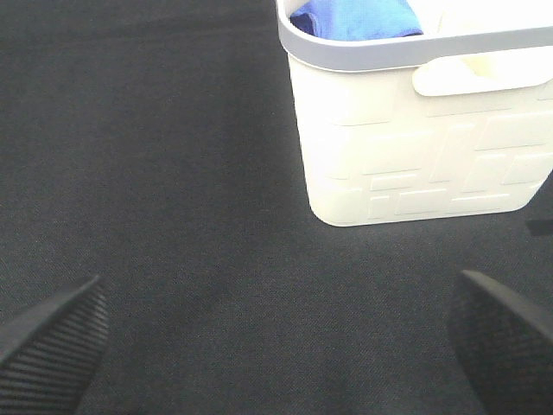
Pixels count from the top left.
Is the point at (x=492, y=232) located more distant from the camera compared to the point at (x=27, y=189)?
nope

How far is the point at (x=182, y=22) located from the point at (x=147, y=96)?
188 millimetres

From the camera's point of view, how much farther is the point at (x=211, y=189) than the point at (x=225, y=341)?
108 millimetres

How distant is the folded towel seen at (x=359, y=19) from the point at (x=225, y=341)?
350 millimetres

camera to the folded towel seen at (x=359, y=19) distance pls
463 millimetres

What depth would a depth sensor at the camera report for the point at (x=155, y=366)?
358 millimetres

